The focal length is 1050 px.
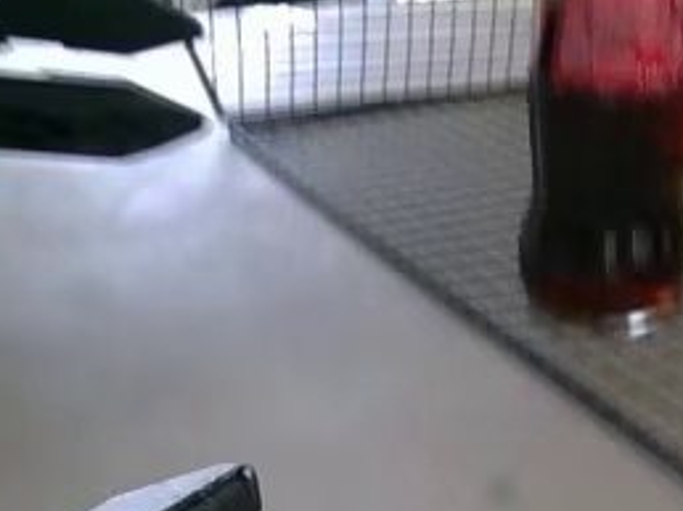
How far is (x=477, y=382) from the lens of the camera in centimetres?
29.8

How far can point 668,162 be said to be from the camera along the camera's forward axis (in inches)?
12.40

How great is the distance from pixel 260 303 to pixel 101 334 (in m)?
0.05

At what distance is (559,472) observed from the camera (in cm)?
25.0

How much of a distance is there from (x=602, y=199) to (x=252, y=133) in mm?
232

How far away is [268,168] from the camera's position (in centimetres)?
47.6

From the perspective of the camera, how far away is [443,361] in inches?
12.26

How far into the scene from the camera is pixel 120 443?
0.28 meters

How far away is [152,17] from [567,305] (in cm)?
22.4

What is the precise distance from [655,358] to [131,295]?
0.17 metres

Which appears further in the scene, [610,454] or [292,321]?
[292,321]

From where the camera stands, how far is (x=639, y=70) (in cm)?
30.5

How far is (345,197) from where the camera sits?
0.44 metres

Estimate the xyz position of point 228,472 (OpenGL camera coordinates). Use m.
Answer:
(-0.010, -0.020, -0.099)

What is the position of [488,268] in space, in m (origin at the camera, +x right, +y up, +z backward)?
(0.052, -0.005, -0.370)

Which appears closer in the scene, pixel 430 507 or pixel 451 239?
pixel 430 507

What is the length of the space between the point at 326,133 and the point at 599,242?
0.22m

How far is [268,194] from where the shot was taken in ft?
1.46

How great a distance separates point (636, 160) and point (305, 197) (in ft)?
0.54

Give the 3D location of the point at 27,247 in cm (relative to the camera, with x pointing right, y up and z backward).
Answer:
(-11.0, 0.1, -39.8)
